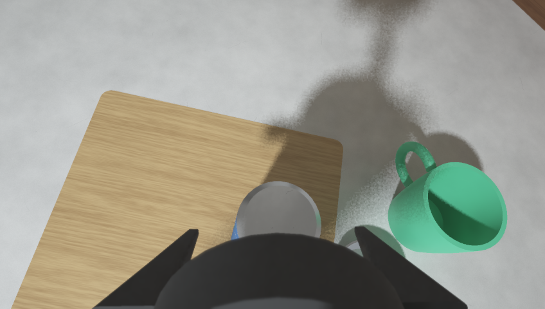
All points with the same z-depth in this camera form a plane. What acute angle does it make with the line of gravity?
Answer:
67°.
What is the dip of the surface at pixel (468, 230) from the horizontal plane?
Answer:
86°.
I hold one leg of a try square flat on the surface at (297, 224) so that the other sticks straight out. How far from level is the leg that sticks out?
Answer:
90°.
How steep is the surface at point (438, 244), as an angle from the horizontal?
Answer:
88°.
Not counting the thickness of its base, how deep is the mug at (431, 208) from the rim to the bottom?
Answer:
0.075 m.
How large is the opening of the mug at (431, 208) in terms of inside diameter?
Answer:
0.069 m.
